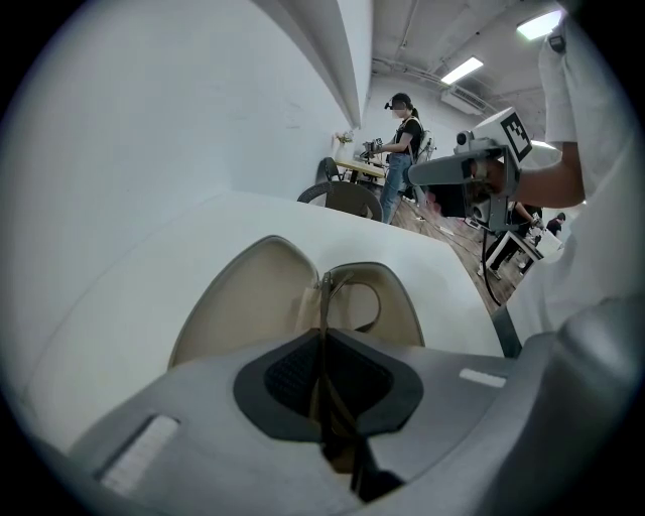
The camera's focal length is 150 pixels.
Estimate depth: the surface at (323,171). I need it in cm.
Looks like 134.9 cm.
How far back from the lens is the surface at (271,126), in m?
About 0.439 m from the camera.
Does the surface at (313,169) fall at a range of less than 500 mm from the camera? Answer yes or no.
No
